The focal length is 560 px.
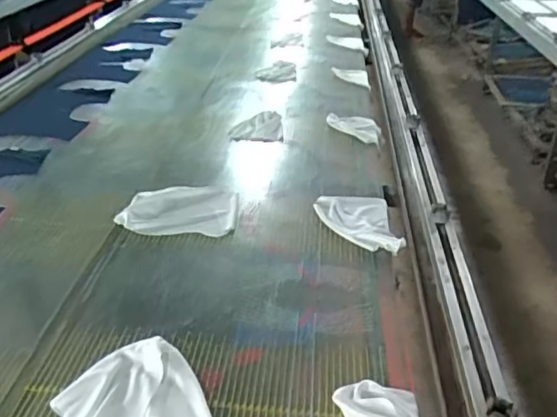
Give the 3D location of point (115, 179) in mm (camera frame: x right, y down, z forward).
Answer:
(-382, -68, 1314)

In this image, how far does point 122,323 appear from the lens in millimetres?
871

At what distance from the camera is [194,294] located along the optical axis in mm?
927

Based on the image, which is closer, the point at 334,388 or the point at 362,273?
the point at 334,388

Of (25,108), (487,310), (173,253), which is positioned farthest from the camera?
(487,310)

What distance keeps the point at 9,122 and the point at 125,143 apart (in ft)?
1.086

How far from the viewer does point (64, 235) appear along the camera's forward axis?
107.9 centimetres

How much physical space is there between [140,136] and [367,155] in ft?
2.002

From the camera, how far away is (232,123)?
163.6 centimetres

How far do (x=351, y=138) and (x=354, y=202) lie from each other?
0.392 m

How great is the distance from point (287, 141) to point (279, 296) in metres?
0.678

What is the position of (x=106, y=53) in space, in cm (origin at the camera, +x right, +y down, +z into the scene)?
(-65.6, -58.9, 213.7)

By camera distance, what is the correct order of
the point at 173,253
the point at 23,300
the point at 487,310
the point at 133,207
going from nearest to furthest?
the point at 23,300
the point at 173,253
the point at 133,207
the point at 487,310

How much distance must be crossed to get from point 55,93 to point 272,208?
2.801ft

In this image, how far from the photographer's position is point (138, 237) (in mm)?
1111

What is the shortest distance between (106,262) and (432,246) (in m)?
0.609

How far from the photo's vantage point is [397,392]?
772mm

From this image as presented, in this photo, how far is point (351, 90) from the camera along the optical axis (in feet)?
6.443

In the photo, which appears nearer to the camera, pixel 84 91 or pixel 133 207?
pixel 133 207

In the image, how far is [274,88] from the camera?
189.5 cm

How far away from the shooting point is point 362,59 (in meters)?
2.624

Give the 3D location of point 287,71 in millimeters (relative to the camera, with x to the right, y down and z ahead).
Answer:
(32, -513, 2103)

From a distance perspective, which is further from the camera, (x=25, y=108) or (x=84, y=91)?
(x=84, y=91)
